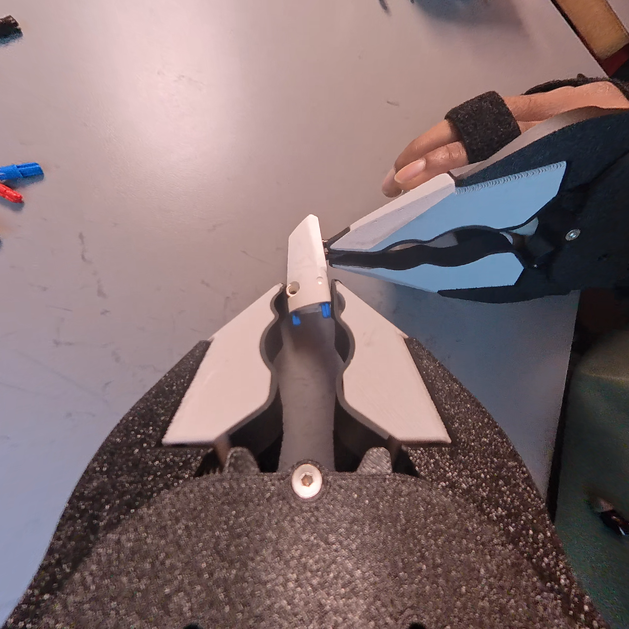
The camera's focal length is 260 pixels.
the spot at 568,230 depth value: 12 centimeters
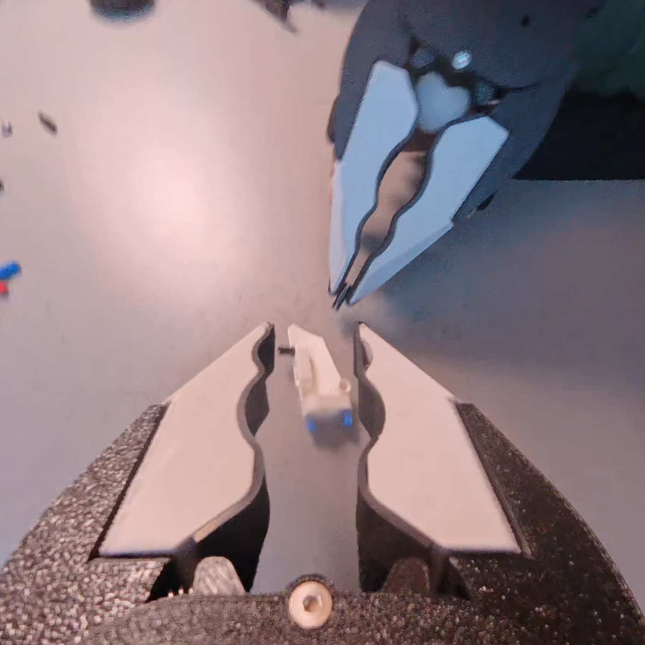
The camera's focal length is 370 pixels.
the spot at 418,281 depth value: 23 centimeters
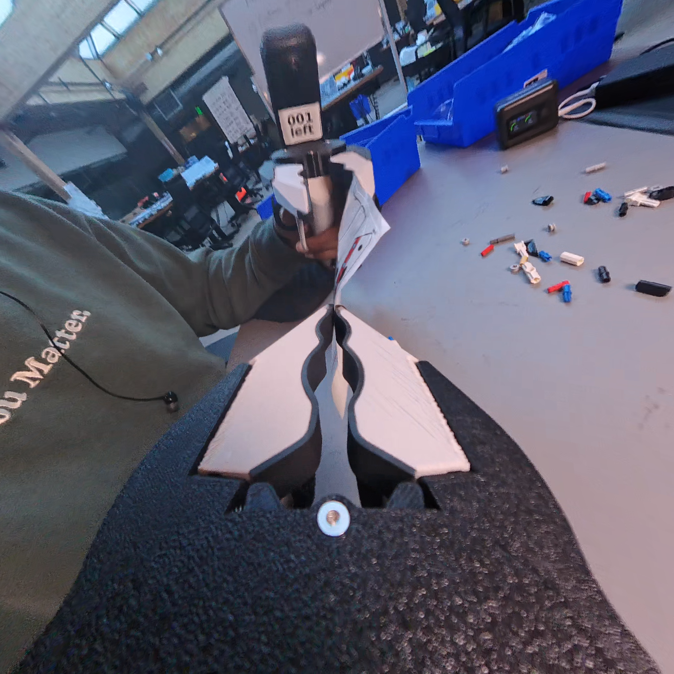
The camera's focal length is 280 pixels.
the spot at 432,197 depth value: 46 centimeters
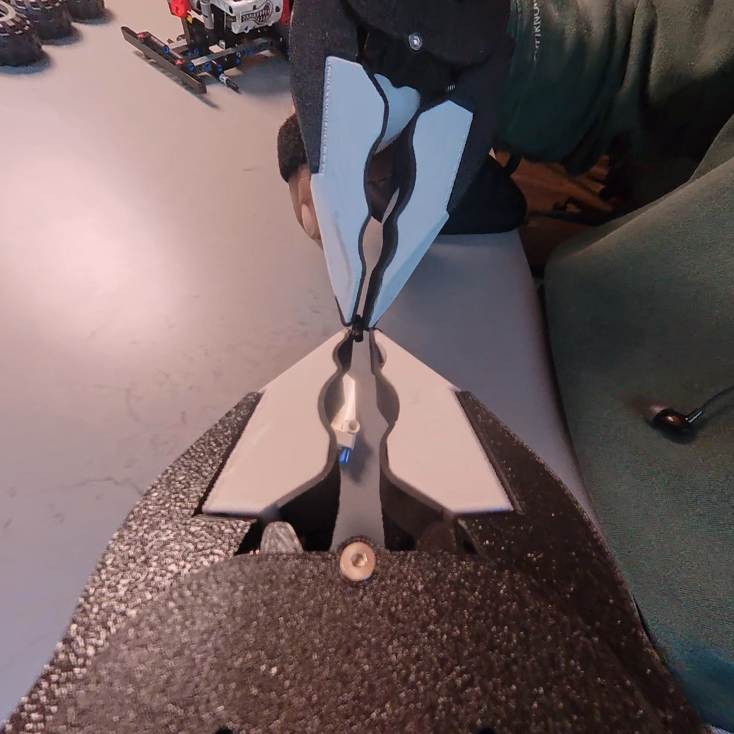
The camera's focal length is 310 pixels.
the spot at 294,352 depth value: 20 centimeters
